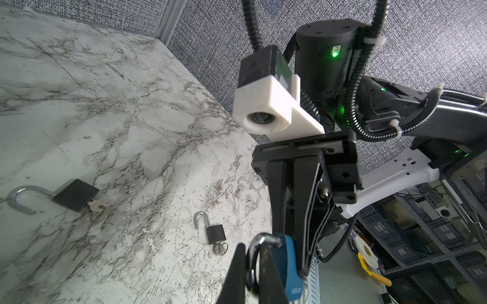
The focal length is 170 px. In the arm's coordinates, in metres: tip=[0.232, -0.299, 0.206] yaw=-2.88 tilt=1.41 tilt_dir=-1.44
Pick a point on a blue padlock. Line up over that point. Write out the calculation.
Blue padlock: at (284, 254)
Spot straight below the gripper: (249, 254)
Gap right in the picture ≈ 0.036 m
Gap up in the picture ≈ 0.011 m
Picture right, in the arm's axes = (cos(yaw), sin(yaw)) = (cos(-2.88), sin(-2.88)) = (-0.966, -0.259)
Picture up, in the arm's axes = (-sin(yaw), cos(yaw)) = (0.259, -0.966)
Move = gap right × picture right + gap up × picture up = 0.036 × (-0.966, -0.259) + 0.011 × (0.259, -0.966) = (-0.032, -0.020) m
Target = tip + move = (0.232, -0.299) + (-0.032, -0.020) = (0.200, -0.319) m
Length of the move = √((-0.032)² + (-0.020)²) = 0.038 m
Lined up before the move (within 0.02 m)? 0.038 ≥ 0.02, so no
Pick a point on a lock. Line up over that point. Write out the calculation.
Lock: at (215, 233)
Spot straight below the gripper: (249, 254)
Gap right in the picture ≈ 0.080 m (measured parallel to the ground, though from here the point appears left of the landing spot)
Gap up in the picture ≈ 0.120 m
Picture right, in the arm's axes = (cos(yaw), sin(yaw)) = (cos(-2.88), sin(-2.88)) = (-0.966, -0.259)
Picture up, in the arm's axes = (-sin(yaw), cos(yaw)) = (0.259, -0.966)
Move = gap right × picture right + gap up × picture up = 0.080 × (-0.966, -0.259) + 0.120 × (0.259, -0.966) = (-0.046, -0.137) m
Target = tip + move = (0.232, -0.299) + (-0.046, -0.137) = (0.186, -0.436) m
Length of the move = √((-0.046)² + (-0.137)²) = 0.145 m
Lined up before the move (within 0.02 m)? 0.145 ≥ 0.02, so no
